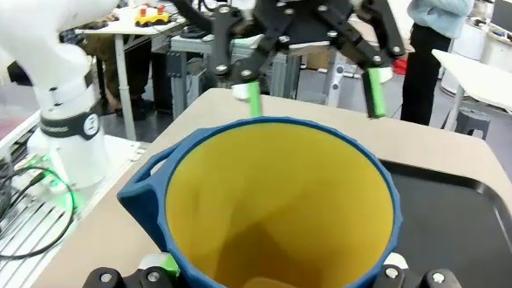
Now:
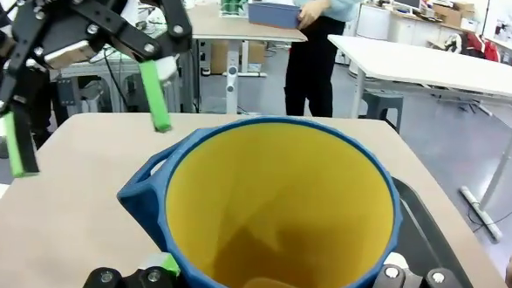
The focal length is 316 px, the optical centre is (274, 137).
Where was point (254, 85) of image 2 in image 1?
[348, 85]
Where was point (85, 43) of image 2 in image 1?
[328, 43]
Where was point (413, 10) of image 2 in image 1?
[507, 34]
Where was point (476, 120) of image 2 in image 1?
out of view
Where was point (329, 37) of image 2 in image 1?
[433, 51]
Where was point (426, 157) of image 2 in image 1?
hidden
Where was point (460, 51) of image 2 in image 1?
out of view
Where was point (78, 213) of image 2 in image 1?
hidden
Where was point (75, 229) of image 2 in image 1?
hidden
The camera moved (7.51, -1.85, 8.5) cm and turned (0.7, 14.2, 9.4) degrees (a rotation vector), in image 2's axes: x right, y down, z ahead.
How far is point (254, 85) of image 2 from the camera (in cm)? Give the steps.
Match in image 1: (348, 85)
Lens distortion: small
Corrected for the turn = (348, 85) rotated by (-0.7, -14.2, -9.4) degrees = (260, 85)
Shift in x = 260 − 254 = 6 px, too small to triangulate
Depth by eye ≈ 303.5 cm
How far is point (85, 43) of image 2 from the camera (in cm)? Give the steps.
Match in image 1: (328, 43)
Lens distortion: too large to triangulate
Depth by eye ≈ 15.1 cm
